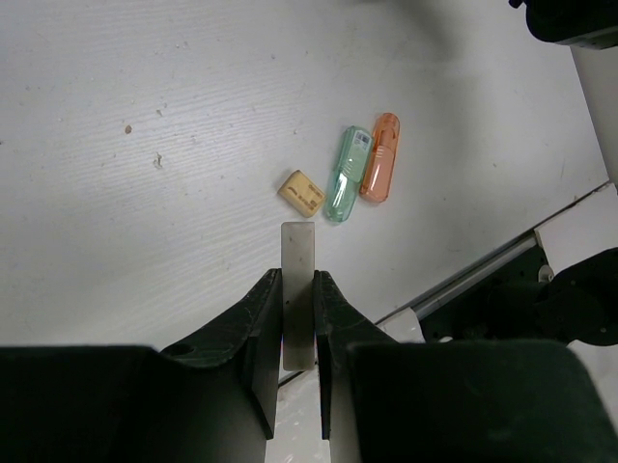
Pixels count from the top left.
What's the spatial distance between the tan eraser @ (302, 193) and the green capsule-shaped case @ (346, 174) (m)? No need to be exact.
I'd say 0.04 m.
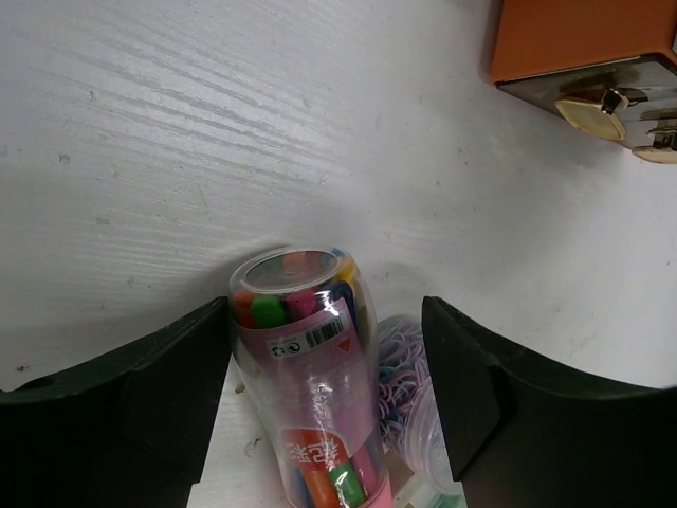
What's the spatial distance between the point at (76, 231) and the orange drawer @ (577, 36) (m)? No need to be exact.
I'd say 0.19 m.
